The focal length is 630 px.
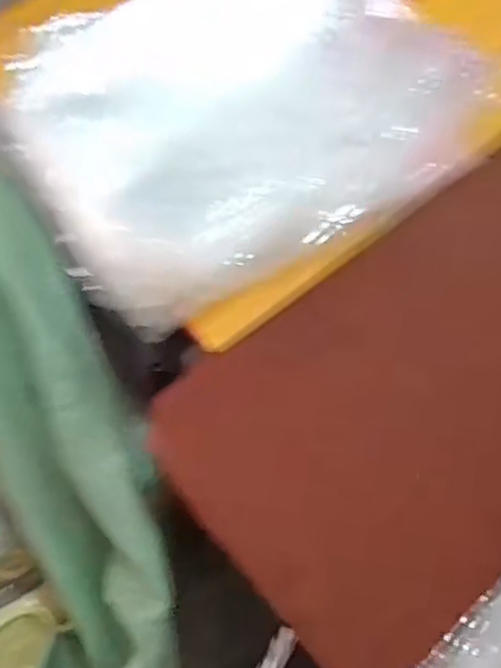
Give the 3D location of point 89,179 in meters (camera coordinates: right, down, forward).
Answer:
(-0.155, -0.146, 0.610)

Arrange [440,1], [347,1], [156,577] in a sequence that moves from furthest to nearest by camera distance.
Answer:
[440,1], [347,1], [156,577]

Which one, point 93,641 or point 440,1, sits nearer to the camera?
point 93,641

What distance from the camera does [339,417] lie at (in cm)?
62.2

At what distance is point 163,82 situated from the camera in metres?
0.66

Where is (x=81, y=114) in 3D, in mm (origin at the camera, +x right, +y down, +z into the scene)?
(-165, -211, 625)

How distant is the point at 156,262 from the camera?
1.971ft

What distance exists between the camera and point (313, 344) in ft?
2.06

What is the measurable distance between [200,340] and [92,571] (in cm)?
25.1

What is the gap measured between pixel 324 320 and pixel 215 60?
30.0 cm

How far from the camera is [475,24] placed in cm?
87.0

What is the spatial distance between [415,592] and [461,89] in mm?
459

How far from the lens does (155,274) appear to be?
600 millimetres

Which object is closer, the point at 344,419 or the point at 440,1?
the point at 344,419

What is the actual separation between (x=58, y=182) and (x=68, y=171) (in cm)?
1.4

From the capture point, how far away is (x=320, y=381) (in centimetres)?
62.6

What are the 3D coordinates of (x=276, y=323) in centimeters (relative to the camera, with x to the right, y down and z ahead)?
(2.5, -0.9, 63.2)

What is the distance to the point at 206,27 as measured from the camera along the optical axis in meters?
0.73

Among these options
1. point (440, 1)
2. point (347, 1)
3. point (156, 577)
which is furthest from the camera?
point (440, 1)

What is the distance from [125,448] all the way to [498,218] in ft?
1.37

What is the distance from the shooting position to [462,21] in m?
0.88

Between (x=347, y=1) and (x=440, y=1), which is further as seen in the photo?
(x=440, y=1)

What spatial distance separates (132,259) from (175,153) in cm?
11.3
